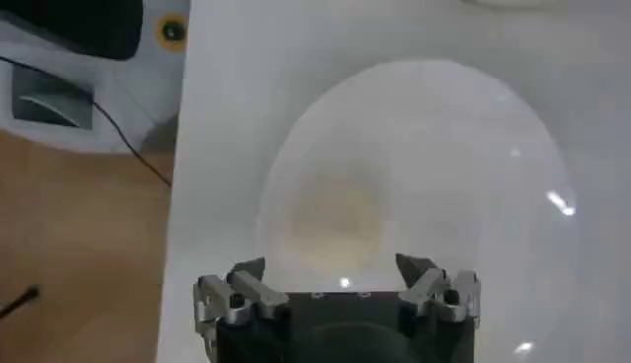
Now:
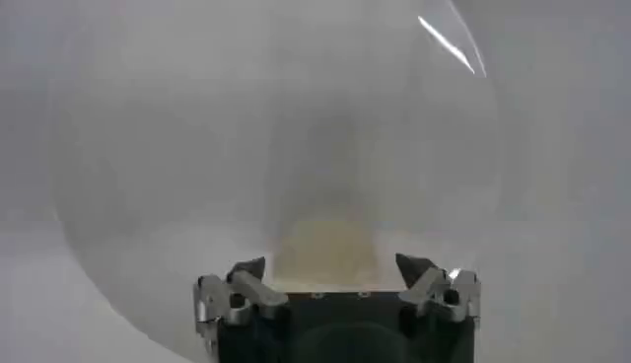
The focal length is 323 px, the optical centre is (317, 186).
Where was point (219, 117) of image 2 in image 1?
[371, 200]
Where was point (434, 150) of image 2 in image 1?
[524, 234]
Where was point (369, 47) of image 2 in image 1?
[481, 155]
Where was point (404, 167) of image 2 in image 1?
[500, 245]
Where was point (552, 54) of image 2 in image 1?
[618, 163]
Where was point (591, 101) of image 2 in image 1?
out of view
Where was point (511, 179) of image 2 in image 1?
[580, 259]
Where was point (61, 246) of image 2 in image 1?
hidden
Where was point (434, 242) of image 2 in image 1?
[518, 306]
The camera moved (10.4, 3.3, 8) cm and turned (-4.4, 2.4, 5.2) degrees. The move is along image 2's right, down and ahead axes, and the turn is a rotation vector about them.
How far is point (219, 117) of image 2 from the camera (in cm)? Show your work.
In image 1: (371, 200)
Lens distortion: small
Corrected for the turn = (371, 200) rotated by (4.4, -2.4, -5.2) degrees = (357, 171)
Disparity in x = 357 - 219 = 138 px
Pixels from centre = 357 - 317 = 40 px
Depth = (focal length * move right - pixels from centre * move ahead) / disparity = (323 * 10.4 - 40 * 8) / 138 = (3359.2 - 320) / 138 = 3039.2 / 138 = 22.0 cm
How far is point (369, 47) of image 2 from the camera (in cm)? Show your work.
In image 1: (481, 155)
Lens distortion: small
Corrected for the turn = (481, 155) rotated by (4.4, -2.4, -5.2) degrees = (462, 117)
Disparity in x = 462 - 369 = 93 px
Pixels from centre = 462 - 317 = 145 px
Depth = (focal length * move right - pixels from centre * move ahead) / disparity = (323 * 10.4 - 145 * 8) / 93 = (3359.2 - 1160) / 93 = 2199.2 / 93 = 23.6 cm
